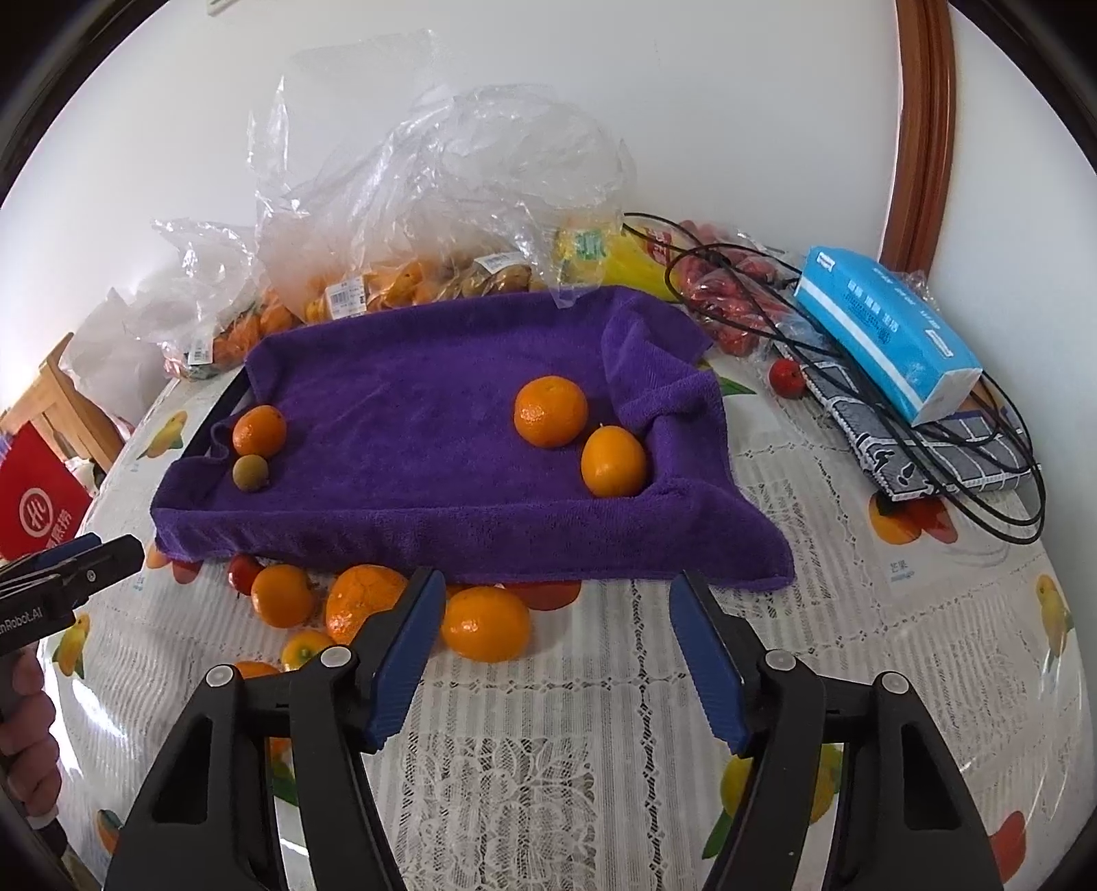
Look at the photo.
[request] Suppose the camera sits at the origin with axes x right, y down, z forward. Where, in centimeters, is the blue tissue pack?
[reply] (22.9, -9.4, 21.3)
